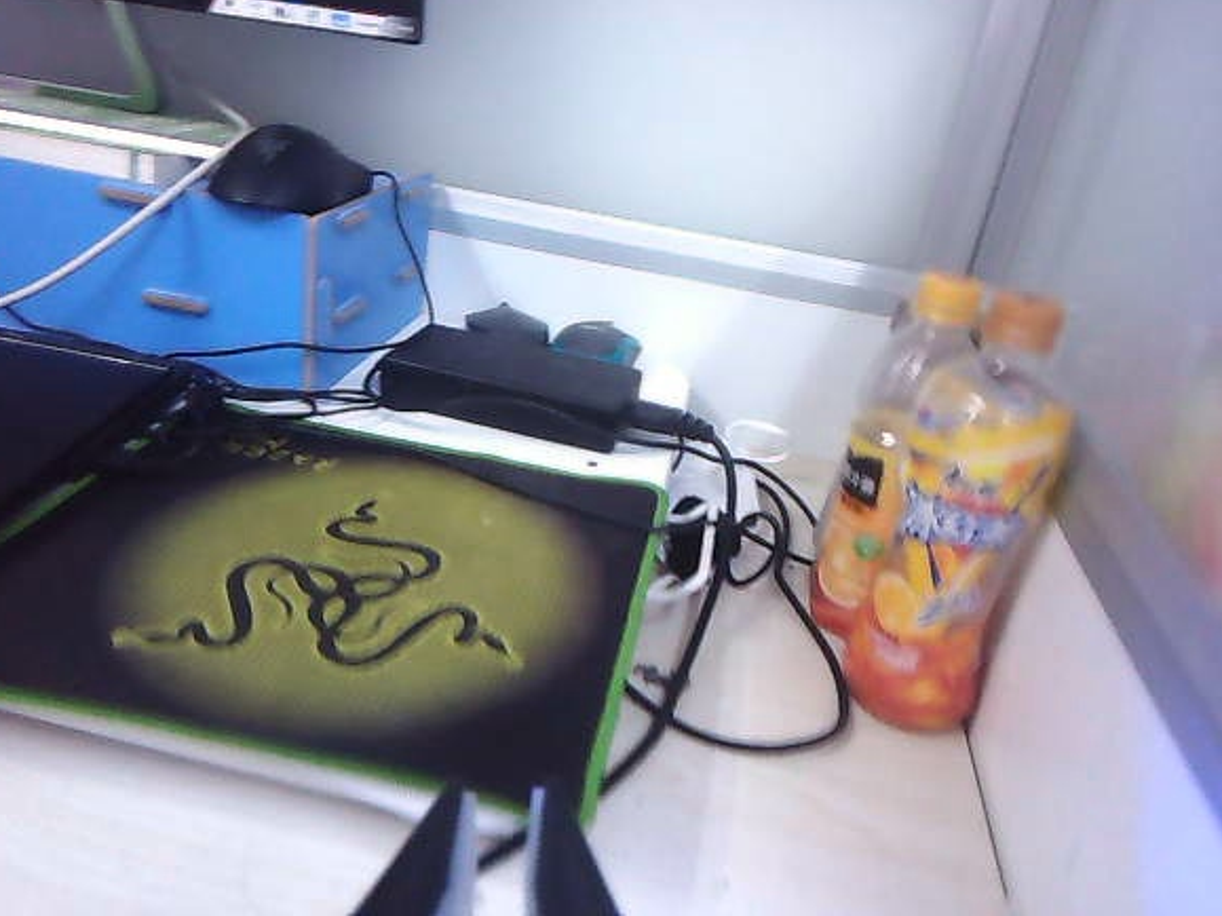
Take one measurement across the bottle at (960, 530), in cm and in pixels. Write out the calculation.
Physical size ≈ 22.0 cm
Edges: (904, 727), (1027, 297)
Size in the image = √((1027 − 904)² + (727 − 297)²) = 447 px
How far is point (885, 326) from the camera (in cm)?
71.6
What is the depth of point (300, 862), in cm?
37.3
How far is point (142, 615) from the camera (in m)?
0.396
